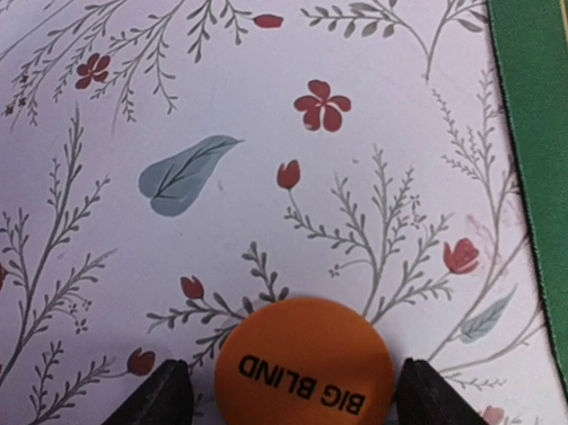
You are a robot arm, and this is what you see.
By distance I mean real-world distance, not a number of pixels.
Please estimate how far pixel <80, 258> lies from pixel <15, 262>. Answer: around 2.8 centimetres
Find the depth of pixel <3, 219>. Answer: around 11.0 centimetres
What depth does the camera see pixel <405, 25> at? Answer: around 11.5 centimetres
What is the distance between the camera and pixel <558, 370>? Answer: around 9.4 centimetres
distance camera pixel <80, 258> Answer: around 10.7 centimetres
camera to pixel <107, 135> distance pls Answer: around 11.3 centimetres
